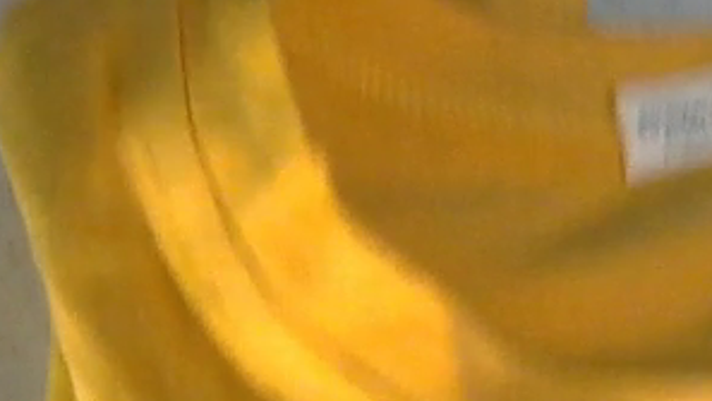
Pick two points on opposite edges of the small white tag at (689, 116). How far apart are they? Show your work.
True size ≈ 1.9 cm
Opposite edges: (681, 75), (699, 164)
Size in pixels = √((699 - 681)² + (164 - 75)²) = 91 px
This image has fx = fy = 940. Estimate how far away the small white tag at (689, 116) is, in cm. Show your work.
Distance = focal length · true size / size in pixels = 940 · 1.9 / 91 = 19.6 cm
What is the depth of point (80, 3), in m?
0.127
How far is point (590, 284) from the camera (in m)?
0.163
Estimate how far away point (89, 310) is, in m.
0.121
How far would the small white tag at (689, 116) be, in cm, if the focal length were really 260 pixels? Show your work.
Distance = focal length · true size / size in pixels = 260 · 1.9 / 91 = 5.4 cm
